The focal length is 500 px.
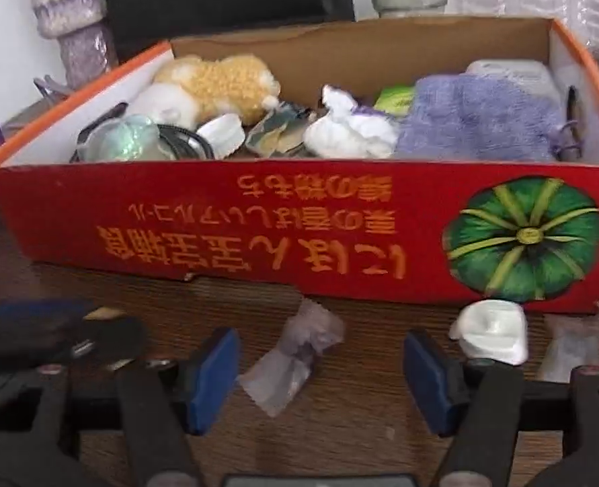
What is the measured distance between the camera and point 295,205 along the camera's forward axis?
0.621 feet

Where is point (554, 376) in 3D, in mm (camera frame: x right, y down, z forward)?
(90, 49, 158)

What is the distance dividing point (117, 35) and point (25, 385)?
0.524 metres

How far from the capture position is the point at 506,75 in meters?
0.284

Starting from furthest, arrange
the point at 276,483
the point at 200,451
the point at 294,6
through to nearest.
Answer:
the point at 294,6
the point at 200,451
the point at 276,483

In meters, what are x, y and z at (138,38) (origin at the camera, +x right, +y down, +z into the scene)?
(-0.181, -0.224, 0.501)

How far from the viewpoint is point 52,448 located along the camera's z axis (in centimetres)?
6.1

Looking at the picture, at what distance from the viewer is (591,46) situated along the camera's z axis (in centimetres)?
41.5

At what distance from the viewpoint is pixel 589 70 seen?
0.208 metres

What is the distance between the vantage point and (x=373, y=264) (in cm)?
19.6

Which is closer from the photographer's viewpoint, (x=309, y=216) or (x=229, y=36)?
(x=309, y=216)

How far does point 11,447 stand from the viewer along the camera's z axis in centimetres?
5.9

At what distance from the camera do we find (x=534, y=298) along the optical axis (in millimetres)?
180

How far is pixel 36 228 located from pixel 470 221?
22.8cm

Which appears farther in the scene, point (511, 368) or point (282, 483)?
point (511, 368)

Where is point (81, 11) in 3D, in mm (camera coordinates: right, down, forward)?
(-263, -270, 508)

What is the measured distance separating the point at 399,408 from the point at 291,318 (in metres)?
0.063

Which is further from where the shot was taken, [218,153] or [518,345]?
[218,153]

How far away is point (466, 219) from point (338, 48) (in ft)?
0.806

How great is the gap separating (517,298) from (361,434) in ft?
0.265

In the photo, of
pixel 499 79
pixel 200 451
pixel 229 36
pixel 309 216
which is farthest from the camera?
pixel 229 36

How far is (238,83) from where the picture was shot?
360 mm

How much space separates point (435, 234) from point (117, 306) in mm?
159
